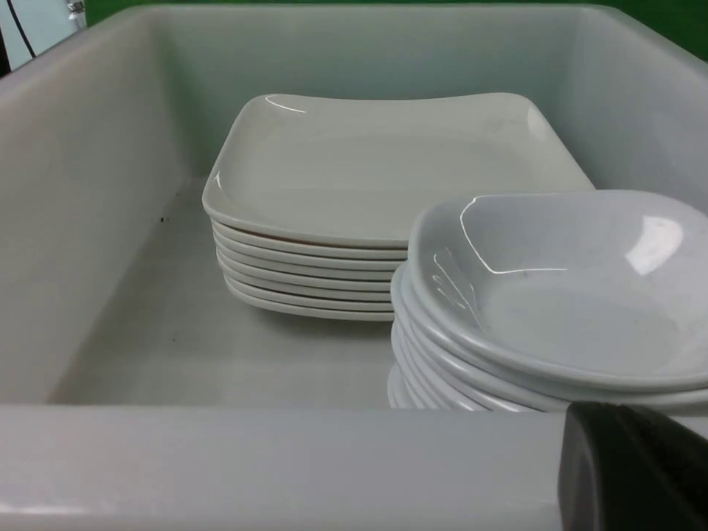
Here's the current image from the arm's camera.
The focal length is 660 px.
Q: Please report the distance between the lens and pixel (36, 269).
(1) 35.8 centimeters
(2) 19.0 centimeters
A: 1
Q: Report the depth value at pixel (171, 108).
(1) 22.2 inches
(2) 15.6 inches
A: 1
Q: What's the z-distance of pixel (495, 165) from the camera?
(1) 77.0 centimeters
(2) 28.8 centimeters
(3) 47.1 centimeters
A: 3
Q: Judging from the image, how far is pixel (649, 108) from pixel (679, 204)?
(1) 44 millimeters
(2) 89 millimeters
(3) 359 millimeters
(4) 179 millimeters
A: 4
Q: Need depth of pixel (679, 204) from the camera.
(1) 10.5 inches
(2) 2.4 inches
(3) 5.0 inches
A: 1
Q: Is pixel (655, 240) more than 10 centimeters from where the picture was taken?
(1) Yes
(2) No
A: 1
